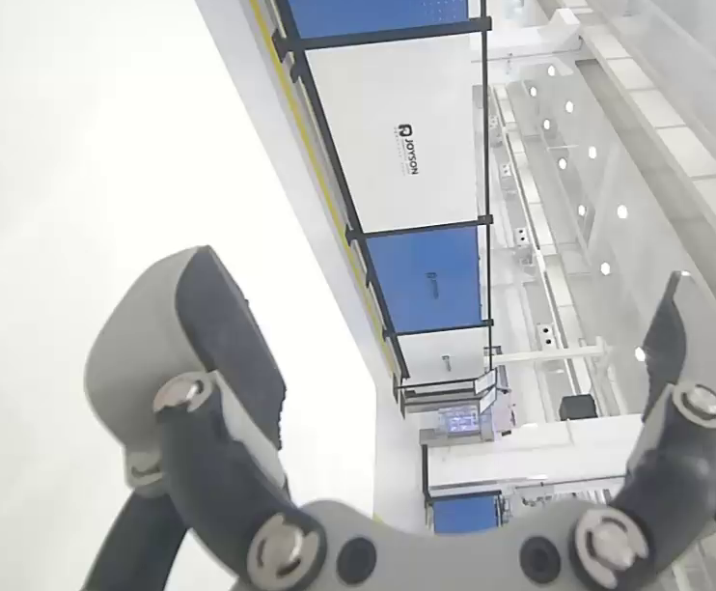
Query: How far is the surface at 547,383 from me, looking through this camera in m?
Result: Roughly 6.48 m from the viewpoint.
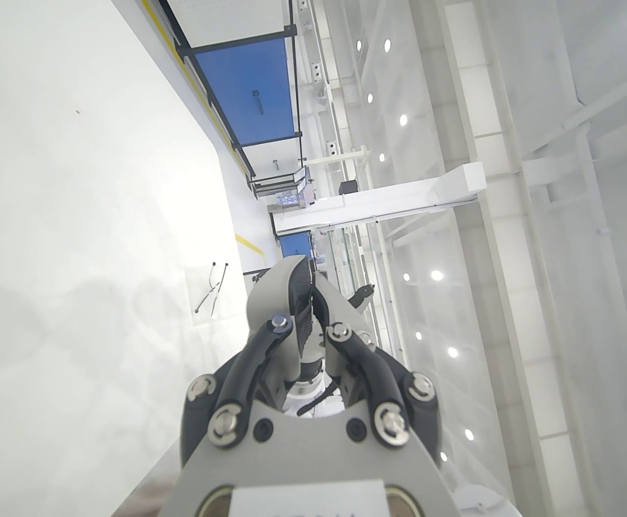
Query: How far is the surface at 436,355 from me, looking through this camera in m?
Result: Roughly 4.15 m from the viewpoint.
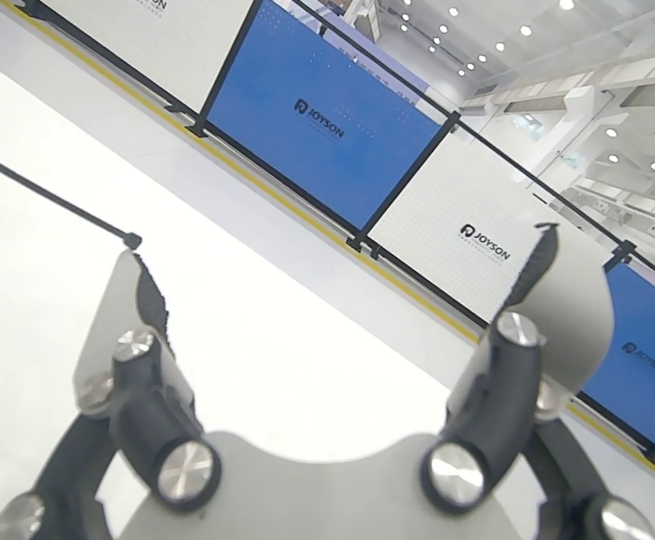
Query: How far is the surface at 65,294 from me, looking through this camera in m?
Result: Roughly 0.31 m from the viewpoint.
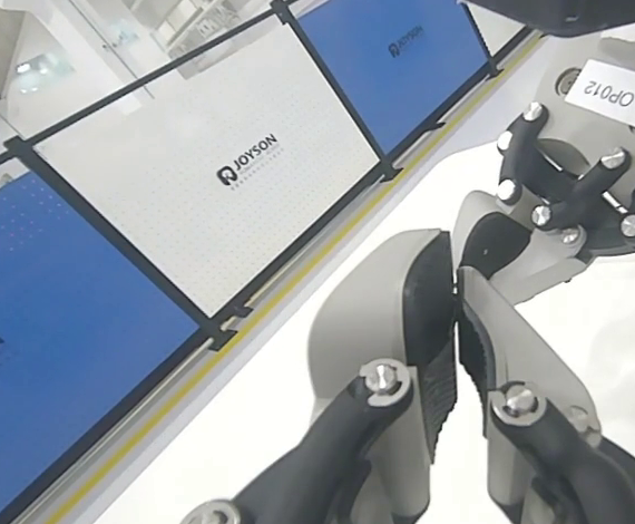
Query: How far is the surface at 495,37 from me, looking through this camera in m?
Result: Roughly 3.38 m from the viewpoint.
